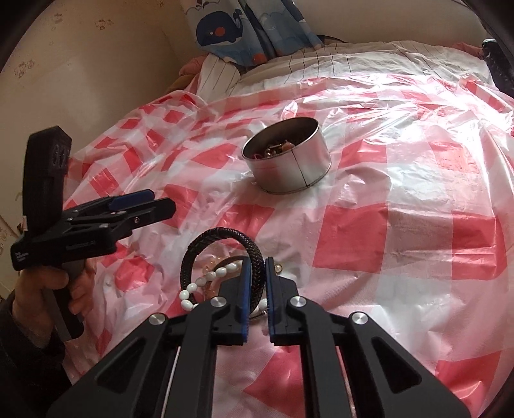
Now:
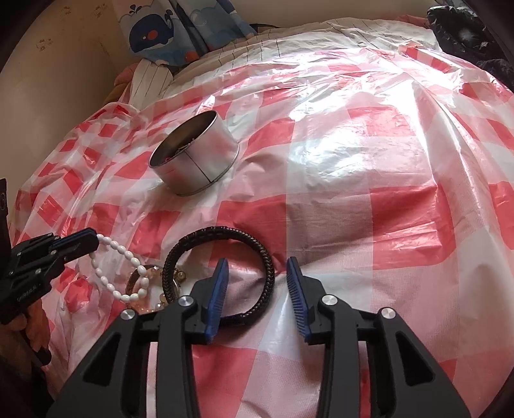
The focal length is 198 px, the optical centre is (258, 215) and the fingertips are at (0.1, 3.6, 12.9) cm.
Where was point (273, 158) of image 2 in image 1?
[373, 173]
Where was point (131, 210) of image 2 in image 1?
[213, 199]
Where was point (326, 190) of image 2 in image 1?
[420, 206]
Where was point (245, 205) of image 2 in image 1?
[349, 211]
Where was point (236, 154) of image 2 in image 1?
[330, 164]
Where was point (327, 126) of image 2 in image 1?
[415, 154]
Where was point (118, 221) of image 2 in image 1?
[195, 207]
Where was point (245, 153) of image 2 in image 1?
[341, 164]
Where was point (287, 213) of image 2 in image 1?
[388, 219]
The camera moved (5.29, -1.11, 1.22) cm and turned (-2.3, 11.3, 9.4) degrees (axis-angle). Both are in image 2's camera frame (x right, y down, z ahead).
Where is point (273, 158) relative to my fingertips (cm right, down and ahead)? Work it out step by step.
In image 1: (373, 173)
Lens distortion: too large to triangulate
Estimated depth ≈ 15.9 cm
Right of the camera ≈ 1.3 cm
Down from the camera ≈ -4.8 cm
From the fingertips = (right, down, depth) - fingertips = (1.3, -4.8, 15.9) - (0.1, 3.6, 12.9) = (1.2, -8.4, 3.0) cm
Is that point where the fingertips would close? no
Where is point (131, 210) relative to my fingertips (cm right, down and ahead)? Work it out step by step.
In image 1: (213, 199)
Lens distortion: too large to triangulate
Estimated depth ≈ 20.4 cm
Right of the camera ≈ -15.3 cm
Down from the camera ≈ -0.6 cm
From the fingertips = (right, down, depth) - fingertips = (-15.3, -0.6, 20.4) - (0.1, 3.6, 12.9) = (-15.4, -4.2, 7.5) cm
Is that point where the fingertips would close? no
